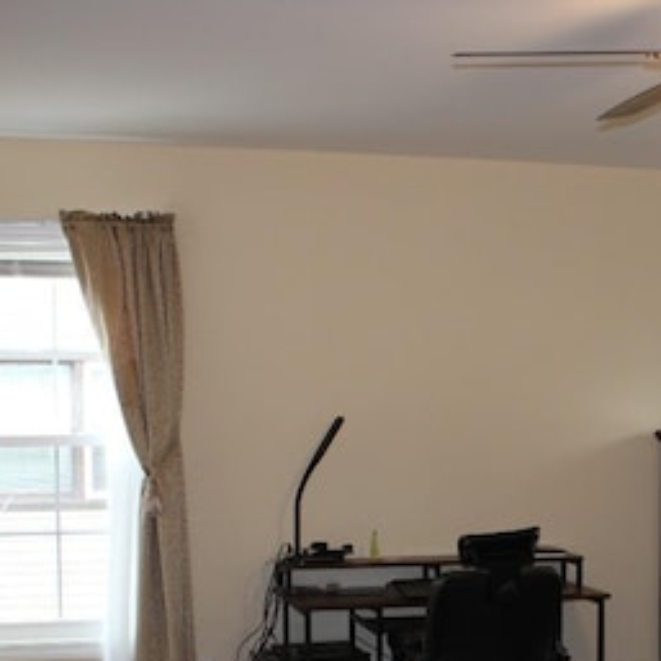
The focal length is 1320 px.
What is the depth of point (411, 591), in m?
5.109
